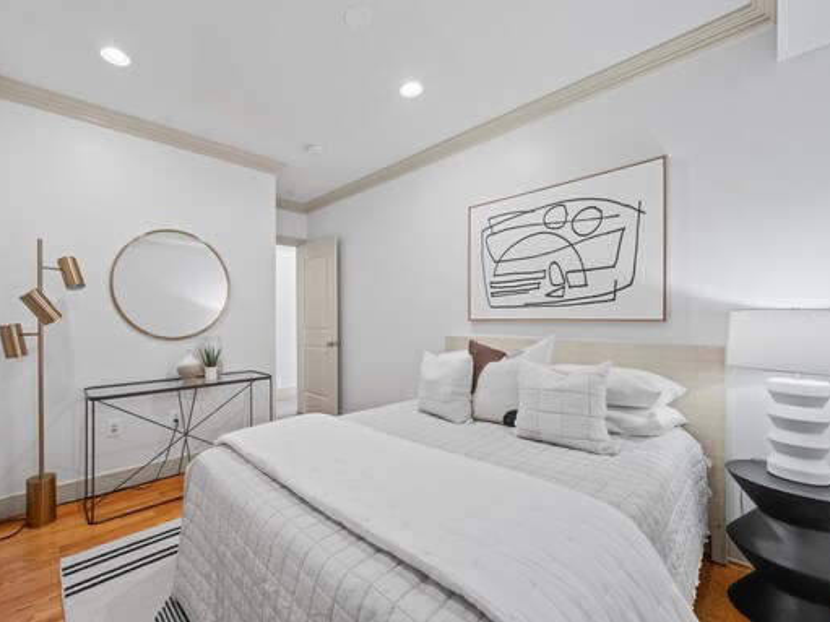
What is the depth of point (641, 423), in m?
1.876
